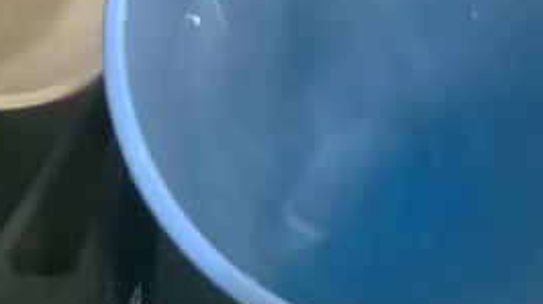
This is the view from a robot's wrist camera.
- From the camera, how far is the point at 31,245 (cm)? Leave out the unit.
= 8.3
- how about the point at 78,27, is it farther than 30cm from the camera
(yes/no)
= No.
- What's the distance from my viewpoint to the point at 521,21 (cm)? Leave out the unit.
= 10.7
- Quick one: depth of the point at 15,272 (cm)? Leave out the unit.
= 8.0
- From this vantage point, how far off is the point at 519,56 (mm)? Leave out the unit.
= 110
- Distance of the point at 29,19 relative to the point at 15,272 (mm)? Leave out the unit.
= 113
